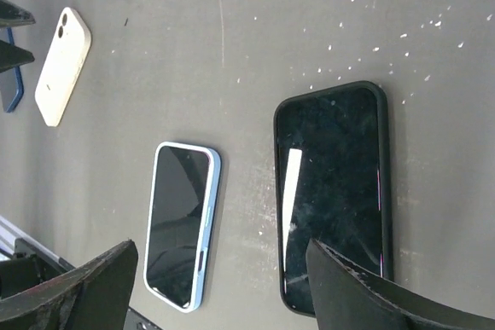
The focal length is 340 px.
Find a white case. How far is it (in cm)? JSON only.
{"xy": [72, 39], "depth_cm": 42.3}
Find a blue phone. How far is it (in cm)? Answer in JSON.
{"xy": [11, 86], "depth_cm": 56.7}
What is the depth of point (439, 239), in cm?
18.7
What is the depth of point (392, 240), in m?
0.200
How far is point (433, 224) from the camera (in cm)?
18.9
